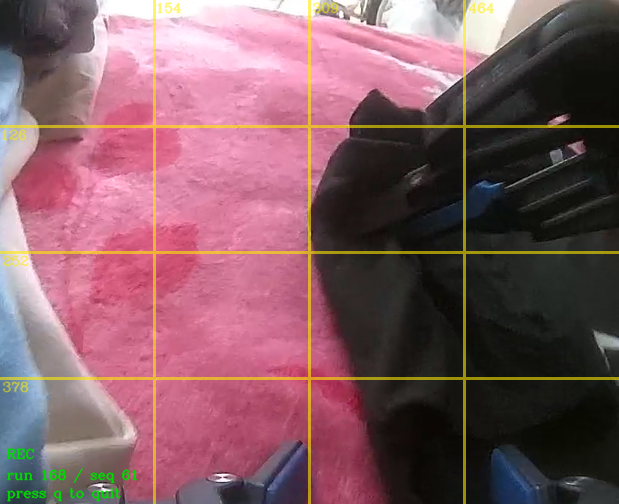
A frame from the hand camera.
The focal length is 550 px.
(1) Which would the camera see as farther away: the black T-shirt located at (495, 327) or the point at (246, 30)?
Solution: The point at (246, 30).
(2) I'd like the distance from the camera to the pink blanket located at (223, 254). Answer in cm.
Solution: 22.9 centimeters.
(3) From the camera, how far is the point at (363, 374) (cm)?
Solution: 18.3 centimeters.
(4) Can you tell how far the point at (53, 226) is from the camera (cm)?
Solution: 22.1 centimeters.
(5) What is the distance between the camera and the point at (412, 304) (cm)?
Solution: 19.6 centimeters.
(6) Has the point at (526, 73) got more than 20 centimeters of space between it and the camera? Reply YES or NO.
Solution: NO.
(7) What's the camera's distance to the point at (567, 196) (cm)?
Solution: 20.3 centimeters.
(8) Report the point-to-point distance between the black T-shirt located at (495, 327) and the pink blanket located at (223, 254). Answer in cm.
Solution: 11.6 centimeters.
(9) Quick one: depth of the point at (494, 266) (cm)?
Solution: 24.9 centimeters.
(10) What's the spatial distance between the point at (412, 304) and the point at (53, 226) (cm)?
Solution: 15.3 centimeters.
